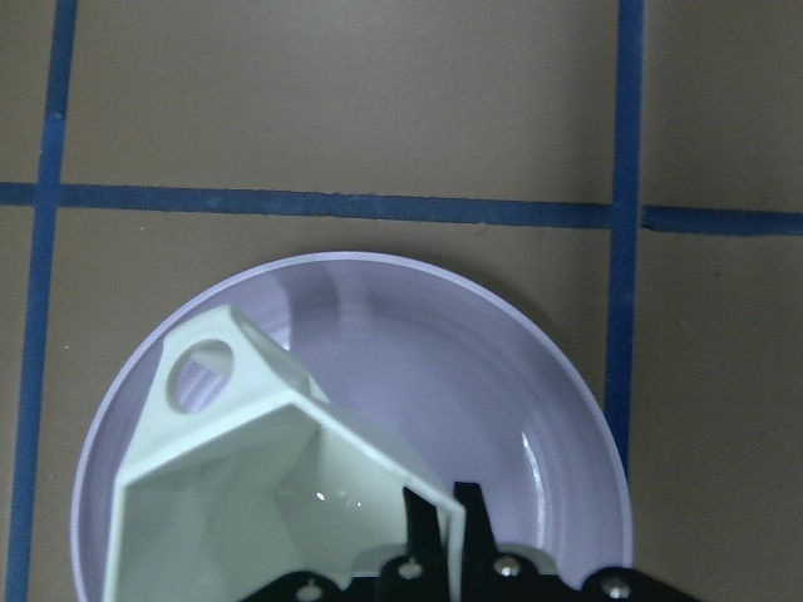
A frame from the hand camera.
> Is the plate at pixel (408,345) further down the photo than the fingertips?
No.
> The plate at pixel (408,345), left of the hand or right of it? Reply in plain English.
Easy: left.
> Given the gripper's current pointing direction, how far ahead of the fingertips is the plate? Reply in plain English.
It's 0.067 m.
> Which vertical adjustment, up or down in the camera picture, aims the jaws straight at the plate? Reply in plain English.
Up, toward the plate.
